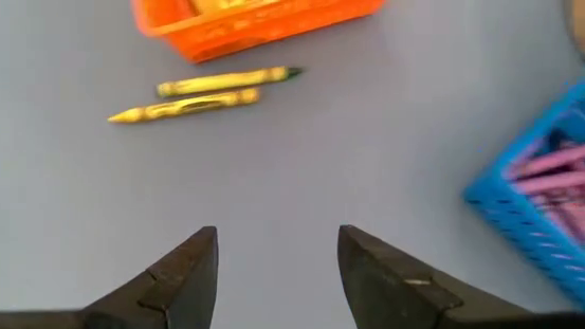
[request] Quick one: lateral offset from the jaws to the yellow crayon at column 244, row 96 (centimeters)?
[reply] 1.2 centimeters left
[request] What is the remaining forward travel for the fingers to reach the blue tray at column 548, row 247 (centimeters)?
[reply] 4.2 centimeters
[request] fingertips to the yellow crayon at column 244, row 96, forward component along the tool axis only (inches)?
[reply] 4.9 inches
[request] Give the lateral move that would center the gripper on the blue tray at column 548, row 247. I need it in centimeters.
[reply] 12.9 centimeters right
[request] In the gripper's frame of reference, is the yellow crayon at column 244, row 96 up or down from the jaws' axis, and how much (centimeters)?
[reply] 3.5 centimeters up
